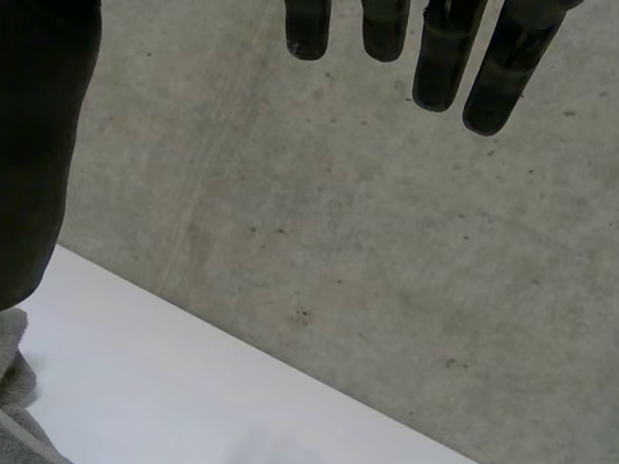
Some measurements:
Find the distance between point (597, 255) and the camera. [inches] 24
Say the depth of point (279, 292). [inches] 27
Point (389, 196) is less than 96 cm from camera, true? Yes.
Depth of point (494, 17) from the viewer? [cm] 61
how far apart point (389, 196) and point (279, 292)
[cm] 20
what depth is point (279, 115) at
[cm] 67
